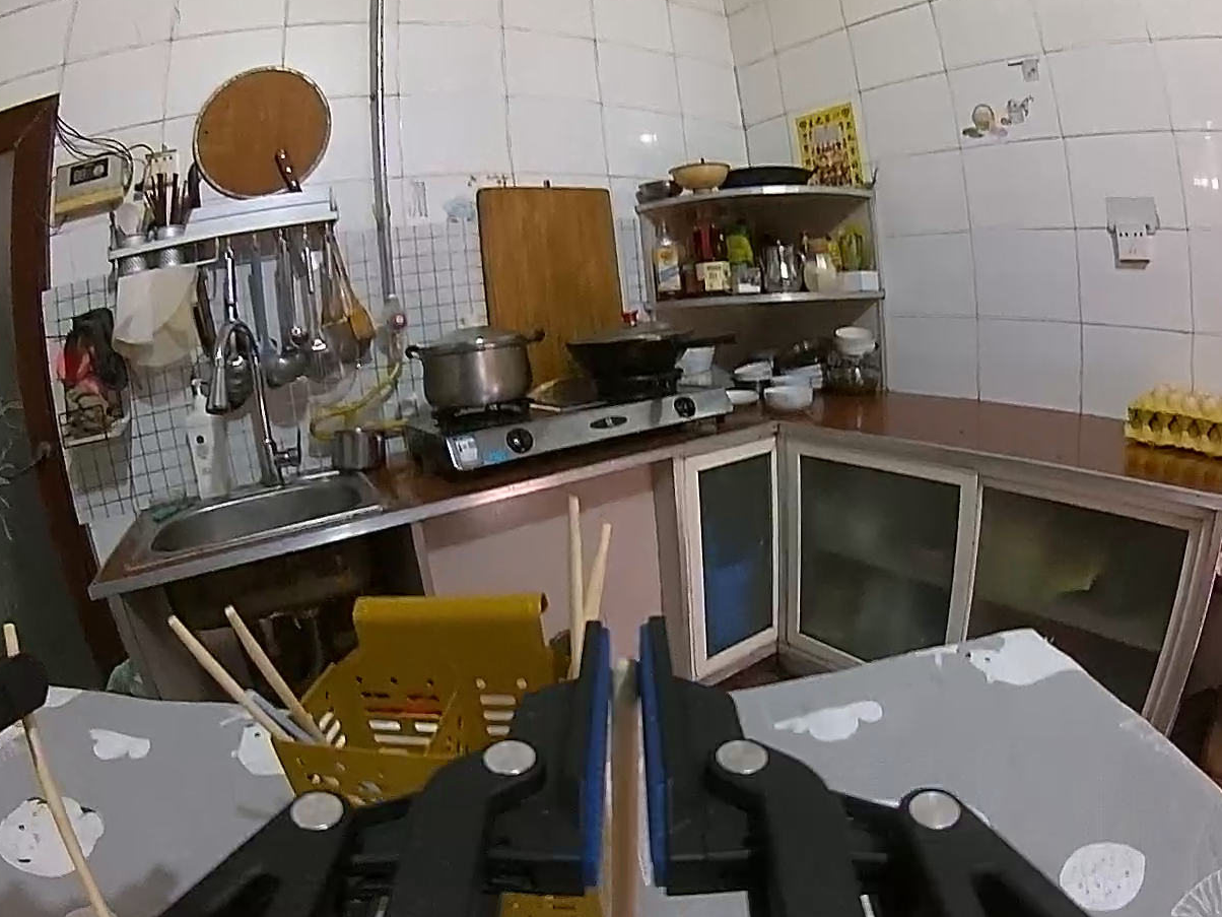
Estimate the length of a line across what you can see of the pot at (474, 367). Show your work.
Physical size ≈ 17.5 cm
Edge pixels: (474, 327), (480, 408)
Size in the image = √((480 − 474)² + (408 − 327)²) = 81 px
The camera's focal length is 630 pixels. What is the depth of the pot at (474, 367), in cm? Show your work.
Distance from the camera = focal length × physical size ÷ size in the image = 630 × 17.5 ÷ 81 = 136.1 cm
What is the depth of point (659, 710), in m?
0.09
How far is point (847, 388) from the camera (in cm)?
183.8
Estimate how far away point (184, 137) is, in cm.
112.1
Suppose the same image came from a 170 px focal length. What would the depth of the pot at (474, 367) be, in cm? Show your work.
Distance from the camera = focal length × physical size ÷ size in the image = 170 × 17.5 ÷ 81 = 36.7 cm
